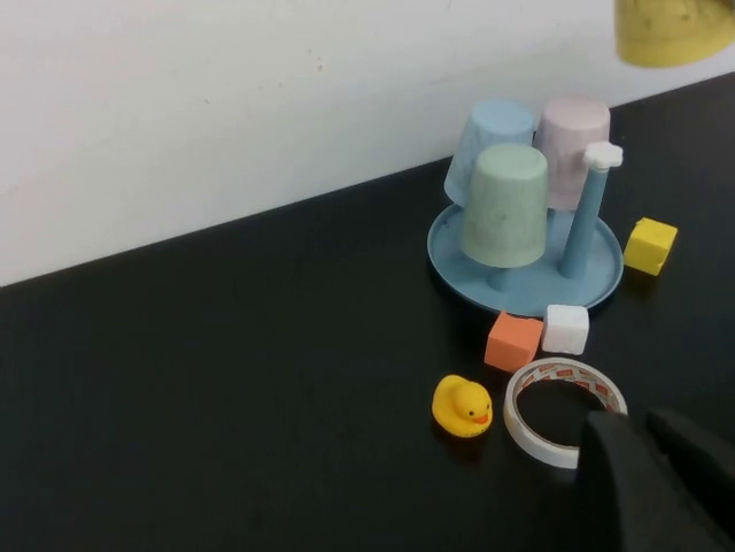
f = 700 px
- Depth to the black tabletop at <229, 380>, please. [millimeters]
= 561
- Could you estimate how far point <699, 224> is from the camera (millimeters)?
= 717
- camera distance: point <632, 89> less than point <311, 221>?
= No.
- Who's closer to the camera, point <691, 291> or point <203, 414>?
= point <203, 414>
